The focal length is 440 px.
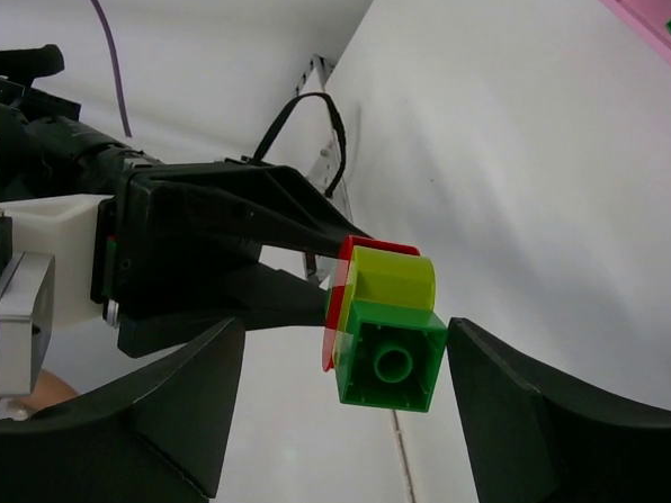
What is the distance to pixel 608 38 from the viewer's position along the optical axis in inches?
12.26

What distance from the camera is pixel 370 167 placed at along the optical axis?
0.570 meters

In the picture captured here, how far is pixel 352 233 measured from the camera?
238 millimetres

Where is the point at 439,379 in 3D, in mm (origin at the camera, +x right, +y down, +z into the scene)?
(93, 115, 390)

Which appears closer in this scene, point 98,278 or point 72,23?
point 98,278

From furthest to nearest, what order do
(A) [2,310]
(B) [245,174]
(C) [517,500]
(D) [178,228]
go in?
1. (B) [245,174]
2. (D) [178,228]
3. (A) [2,310]
4. (C) [517,500]

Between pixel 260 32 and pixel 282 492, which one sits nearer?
pixel 282 492

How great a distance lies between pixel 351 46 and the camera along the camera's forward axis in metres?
0.691

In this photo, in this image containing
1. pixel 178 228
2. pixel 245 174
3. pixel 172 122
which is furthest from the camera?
pixel 172 122

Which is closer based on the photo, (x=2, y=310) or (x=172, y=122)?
(x=2, y=310)

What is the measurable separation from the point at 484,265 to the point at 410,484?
0.211 meters

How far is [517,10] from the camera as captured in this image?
395mm

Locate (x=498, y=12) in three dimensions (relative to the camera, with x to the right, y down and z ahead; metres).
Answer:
(0.155, -0.226, 0.417)

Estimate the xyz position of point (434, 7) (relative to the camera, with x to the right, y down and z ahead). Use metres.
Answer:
(0.115, -0.284, 0.515)

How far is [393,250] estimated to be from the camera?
0.655 ft

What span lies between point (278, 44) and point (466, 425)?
80.1cm

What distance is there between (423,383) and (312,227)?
0.106 meters

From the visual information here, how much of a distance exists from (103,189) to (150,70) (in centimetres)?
70.5

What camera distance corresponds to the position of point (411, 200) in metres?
0.478

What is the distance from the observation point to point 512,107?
37.7cm

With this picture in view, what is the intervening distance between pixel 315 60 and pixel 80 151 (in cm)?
64.9

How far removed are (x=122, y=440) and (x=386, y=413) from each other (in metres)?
0.401

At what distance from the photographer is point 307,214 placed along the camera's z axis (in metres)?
0.230
